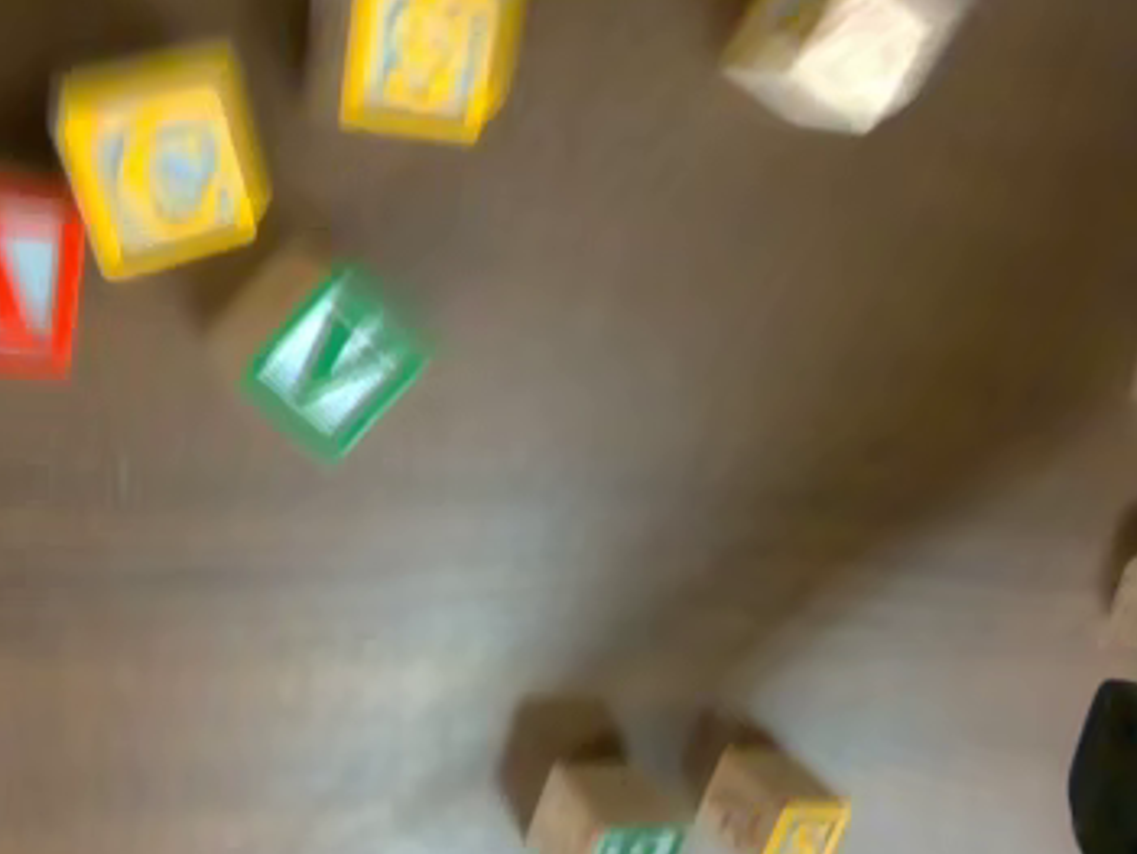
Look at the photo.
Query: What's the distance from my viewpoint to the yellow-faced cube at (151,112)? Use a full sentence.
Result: In this image, the depth of the yellow-faced cube at (151,112) is roughly 18.4 cm.
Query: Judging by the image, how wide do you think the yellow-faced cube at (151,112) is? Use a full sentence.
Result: To grasp the yellow-faced cube at (151,112), the gripper must open about 3.3 cm.
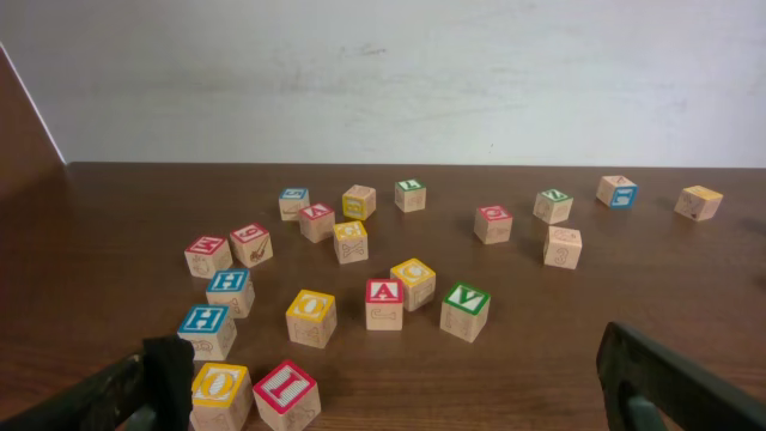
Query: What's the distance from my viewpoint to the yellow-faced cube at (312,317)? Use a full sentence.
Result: In this image, the depth of the yellow-faced cube at (312,317) is roughly 29.3 cm.
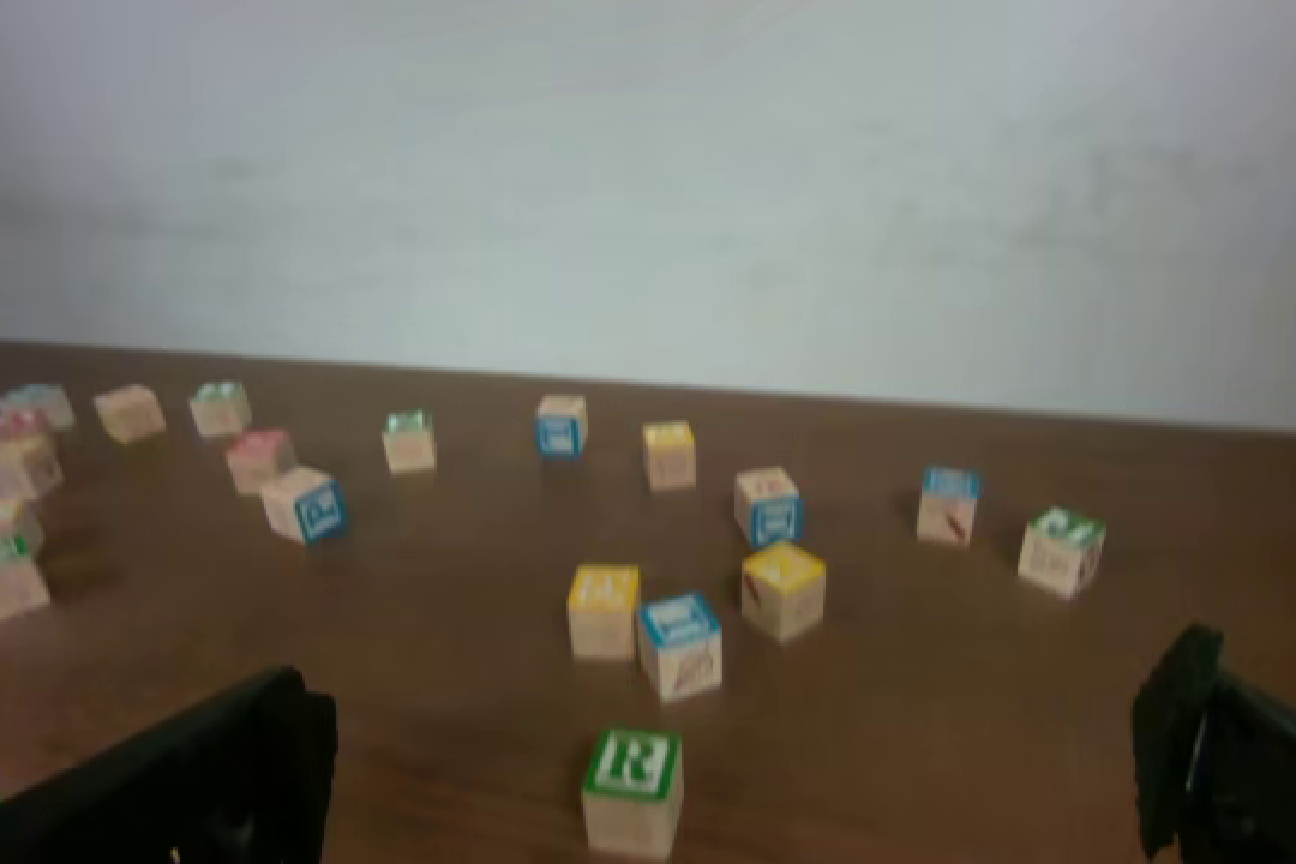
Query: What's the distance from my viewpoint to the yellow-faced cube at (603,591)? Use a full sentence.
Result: In this image, the depth of the yellow-faced cube at (603,591) is roughly 36.6 cm.
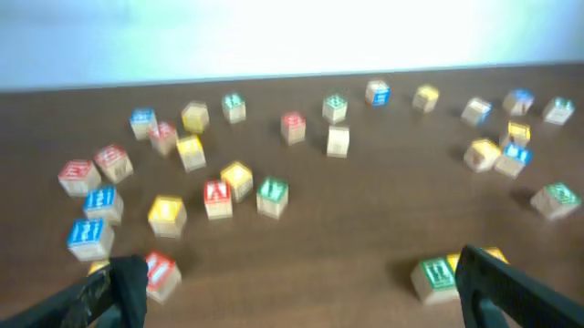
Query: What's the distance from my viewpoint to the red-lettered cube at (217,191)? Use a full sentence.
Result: In this image, the depth of the red-lettered cube at (217,191) is roughly 35.5 cm.
